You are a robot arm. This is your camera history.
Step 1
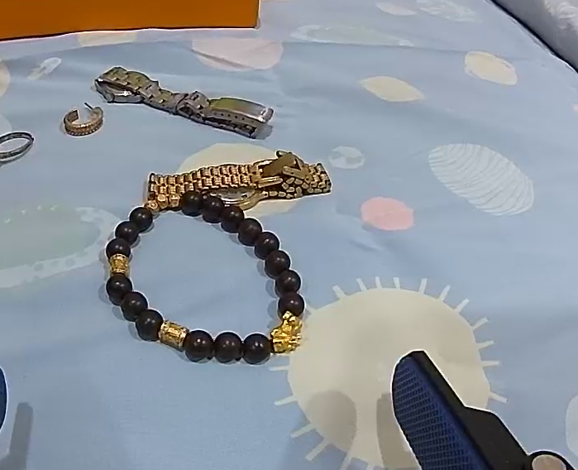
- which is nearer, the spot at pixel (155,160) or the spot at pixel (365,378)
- The spot at pixel (365,378)
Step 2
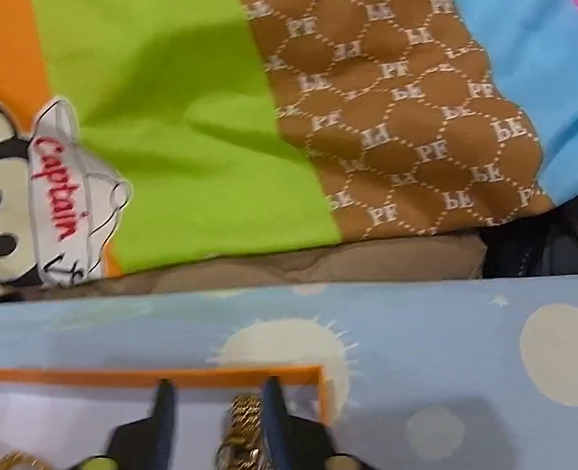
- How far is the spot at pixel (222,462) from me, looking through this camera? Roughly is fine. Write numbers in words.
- Fourteen centimetres
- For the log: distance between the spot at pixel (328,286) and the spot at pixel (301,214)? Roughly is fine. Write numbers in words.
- Six centimetres
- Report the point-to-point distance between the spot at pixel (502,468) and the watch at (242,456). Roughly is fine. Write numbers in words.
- Eleven centimetres
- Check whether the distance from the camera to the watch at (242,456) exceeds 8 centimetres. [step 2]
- Yep
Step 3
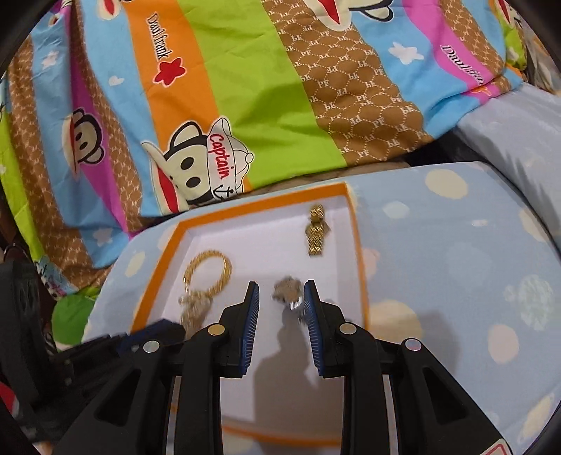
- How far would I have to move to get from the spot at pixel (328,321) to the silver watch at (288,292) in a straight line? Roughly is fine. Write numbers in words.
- Eight centimetres
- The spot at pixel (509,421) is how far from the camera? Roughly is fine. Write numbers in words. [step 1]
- Fourteen centimetres
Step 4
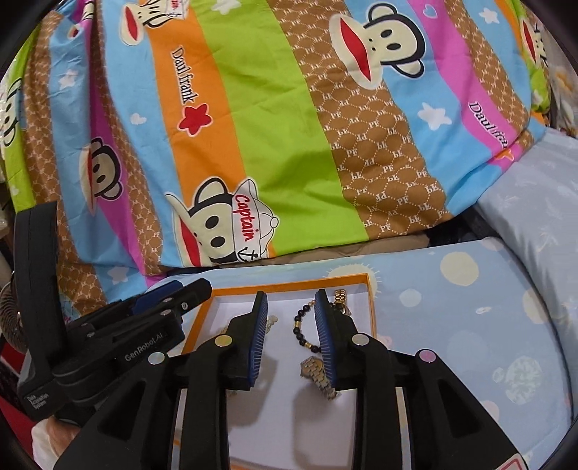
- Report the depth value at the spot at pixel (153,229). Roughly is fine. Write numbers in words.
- Forty-six centimetres
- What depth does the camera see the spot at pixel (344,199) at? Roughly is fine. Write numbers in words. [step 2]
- Twenty-six centimetres
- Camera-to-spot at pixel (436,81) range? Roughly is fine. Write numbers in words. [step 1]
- Twenty-seven centimetres
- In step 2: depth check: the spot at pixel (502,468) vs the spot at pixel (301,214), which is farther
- The spot at pixel (301,214)
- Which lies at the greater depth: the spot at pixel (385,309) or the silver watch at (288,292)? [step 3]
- The silver watch at (288,292)
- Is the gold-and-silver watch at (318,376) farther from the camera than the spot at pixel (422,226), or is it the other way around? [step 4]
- The spot at pixel (422,226)
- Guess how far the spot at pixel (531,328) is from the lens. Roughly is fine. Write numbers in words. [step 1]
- Sixteen centimetres
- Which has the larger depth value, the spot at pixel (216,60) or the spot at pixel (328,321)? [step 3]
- The spot at pixel (216,60)
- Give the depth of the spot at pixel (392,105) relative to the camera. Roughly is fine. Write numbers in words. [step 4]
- Thirty centimetres
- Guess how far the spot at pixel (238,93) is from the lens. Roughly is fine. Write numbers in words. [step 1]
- Twenty-four centimetres
